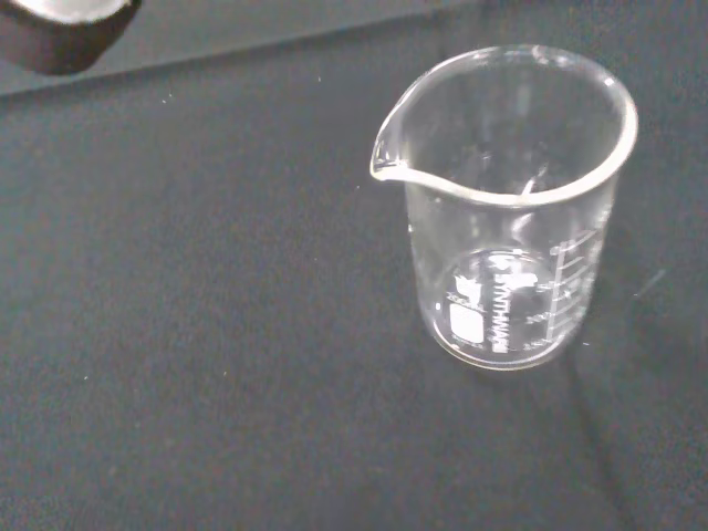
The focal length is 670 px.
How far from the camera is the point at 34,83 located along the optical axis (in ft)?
1.33

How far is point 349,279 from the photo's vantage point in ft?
0.96

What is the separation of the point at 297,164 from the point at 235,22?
135 mm

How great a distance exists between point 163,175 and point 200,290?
80mm

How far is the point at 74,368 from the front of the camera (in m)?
0.28

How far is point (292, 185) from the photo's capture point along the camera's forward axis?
1.088 ft

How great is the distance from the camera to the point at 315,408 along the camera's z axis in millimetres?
259

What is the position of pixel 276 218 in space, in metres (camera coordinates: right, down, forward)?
(-0.038, -0.023, 0.320)

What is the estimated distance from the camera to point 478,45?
1.239 feet

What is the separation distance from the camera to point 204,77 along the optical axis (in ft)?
1.28

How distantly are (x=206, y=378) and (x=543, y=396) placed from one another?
0.13 m

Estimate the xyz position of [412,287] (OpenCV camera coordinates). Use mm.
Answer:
(23, 9, 287)

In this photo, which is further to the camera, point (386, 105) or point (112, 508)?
point (386, 105)

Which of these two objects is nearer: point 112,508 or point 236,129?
point 112,508

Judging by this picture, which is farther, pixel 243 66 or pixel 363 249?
pixel 243 66

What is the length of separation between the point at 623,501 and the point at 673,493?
17 millimetres

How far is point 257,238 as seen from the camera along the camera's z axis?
1.029 feet

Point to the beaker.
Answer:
(510, 210)
